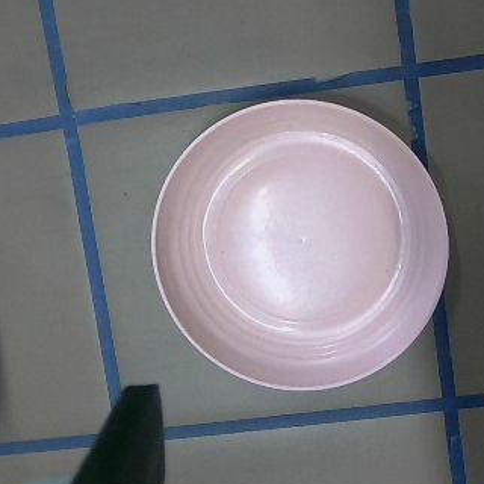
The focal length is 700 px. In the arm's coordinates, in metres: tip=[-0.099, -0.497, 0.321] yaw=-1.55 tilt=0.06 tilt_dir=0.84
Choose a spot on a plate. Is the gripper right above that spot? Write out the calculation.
Plate: pixel (301, 229)
Spot straight below the gripper: (361, 193)
Gap right in the image ≈ -0.043 m
Gap up in the image ≈ -0.025 m
Image right, in the arm's axes = (cos(yaw), sin(yaw)) = (cos(-1.55), sin(-1.55)) = (0.021, -1.000)
Image up, in the arm's axes = (-sin(yaw), cos(yaw)) = (1.000, 0.021)
Move = gap right * image right + gap up * image up = -0.043 * (0.021, -1.000) + (-0.025) * (1.000, 0.021) = (-0.026, 0.042) m
Target = tip + move = (-0.099, -0.497) + (-0.026, 0.042) = (-0.125, -0.455) m
Distance to move = sqrt((-0.026)^2 + 0.042^2) = 0.049 m
Lined up (within 0.02 m)? 0.049 >= 0.02, so no
